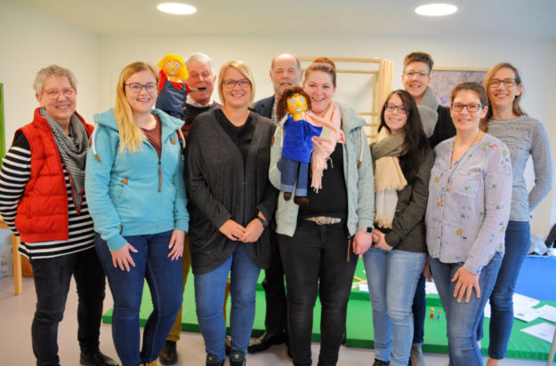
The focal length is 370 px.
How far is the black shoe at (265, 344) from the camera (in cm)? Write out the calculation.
Opposite edges: (247, 348), (286, 334)
Real span across the view ~ 26.5 cm
Span in the image = sqrt((286 - 247)**2 + (348 - 334)**2) = 41 px
Depth = focal length * real span / span in the image = 370 * 26.5 / 41 = 239.1 cm
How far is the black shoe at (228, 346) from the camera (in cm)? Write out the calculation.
Opposite edges: (228, 335), (228, 354)
Real span across the view ~ 12.2 cm
Span in the image = 354 - 335 = 19 px
Depth = focal length * real span / span in the image = 370 * 12.2 / 19 = 237.6 cm
